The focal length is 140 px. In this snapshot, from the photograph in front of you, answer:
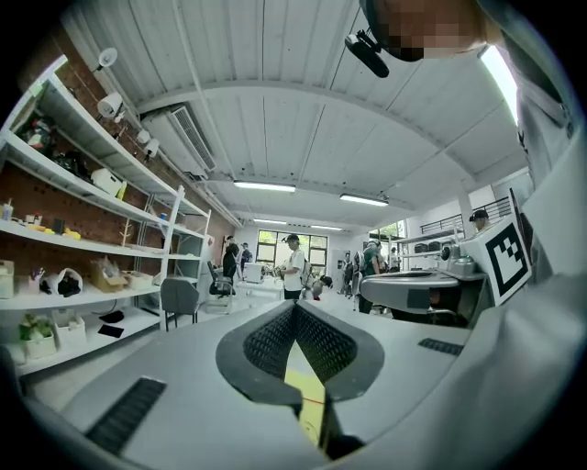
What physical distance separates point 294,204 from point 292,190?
1.699m

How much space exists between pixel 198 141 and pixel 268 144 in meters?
1.151

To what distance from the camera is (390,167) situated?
2.334 meters

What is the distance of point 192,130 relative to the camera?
4.796ft

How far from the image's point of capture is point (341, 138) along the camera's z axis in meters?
1.890

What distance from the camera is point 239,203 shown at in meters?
4.815

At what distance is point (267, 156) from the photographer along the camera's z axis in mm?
2462

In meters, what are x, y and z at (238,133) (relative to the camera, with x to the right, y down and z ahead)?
(-0.895, -1.613, 1.887)

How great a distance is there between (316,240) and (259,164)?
3.641 metres

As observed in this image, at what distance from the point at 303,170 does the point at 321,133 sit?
980 mm

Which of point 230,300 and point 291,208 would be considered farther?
point 291,208

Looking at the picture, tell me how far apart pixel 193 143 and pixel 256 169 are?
1423 millimetres

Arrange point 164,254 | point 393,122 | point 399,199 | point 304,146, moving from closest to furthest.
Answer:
point 393,122 → point 164,254 → point 304,146 → point 399,199

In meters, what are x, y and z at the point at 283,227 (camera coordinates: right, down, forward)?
(-0.368, -0.219, 5.468)

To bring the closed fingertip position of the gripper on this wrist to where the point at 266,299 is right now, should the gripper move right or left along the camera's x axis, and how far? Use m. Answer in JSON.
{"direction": "left", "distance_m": 0.428}

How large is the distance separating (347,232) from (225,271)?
4.792 m

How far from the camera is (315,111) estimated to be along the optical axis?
1491 mm

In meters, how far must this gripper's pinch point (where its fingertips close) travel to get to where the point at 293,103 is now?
2.136

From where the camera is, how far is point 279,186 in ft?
9.145

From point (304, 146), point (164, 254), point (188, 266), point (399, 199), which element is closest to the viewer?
point (164, 254)

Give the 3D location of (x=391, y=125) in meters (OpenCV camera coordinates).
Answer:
(1.303, -1.430, 1.336)

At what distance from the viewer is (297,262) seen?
2231 mm

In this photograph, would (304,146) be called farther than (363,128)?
Yes

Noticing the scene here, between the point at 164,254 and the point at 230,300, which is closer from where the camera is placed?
the point at 164,254

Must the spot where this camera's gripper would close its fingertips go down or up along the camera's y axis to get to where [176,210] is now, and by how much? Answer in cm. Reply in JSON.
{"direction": "up", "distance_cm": 37.9}

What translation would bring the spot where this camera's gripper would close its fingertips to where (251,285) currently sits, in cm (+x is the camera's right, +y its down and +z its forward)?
(-59.7, 69.3, 175.2)

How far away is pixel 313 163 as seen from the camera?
259.6 cm
